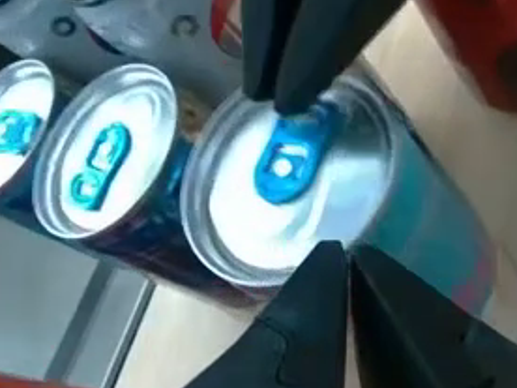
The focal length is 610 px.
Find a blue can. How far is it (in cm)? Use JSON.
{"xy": [118, 141], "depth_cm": 16.0}
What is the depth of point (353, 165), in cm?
11.8
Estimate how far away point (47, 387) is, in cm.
21.1
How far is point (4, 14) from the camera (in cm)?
18.8
